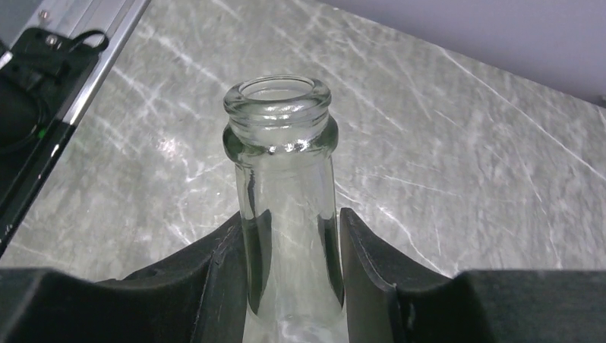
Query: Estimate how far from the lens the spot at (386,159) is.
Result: Approximately 35.6 cm.
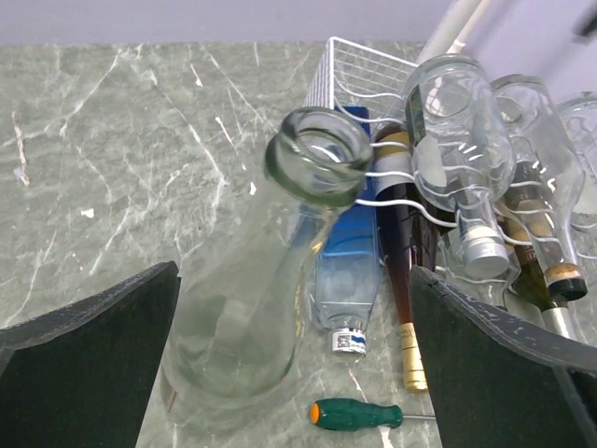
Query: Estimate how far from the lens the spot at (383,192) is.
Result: Approximately 46.7 cm.
